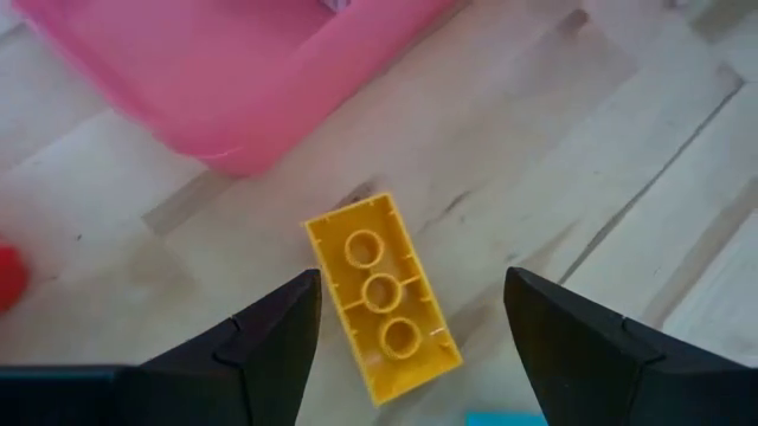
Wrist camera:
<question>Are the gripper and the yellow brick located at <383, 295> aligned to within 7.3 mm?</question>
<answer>no</answer>
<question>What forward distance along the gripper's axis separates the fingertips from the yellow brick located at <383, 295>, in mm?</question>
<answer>Close to 18 mm.</answer>
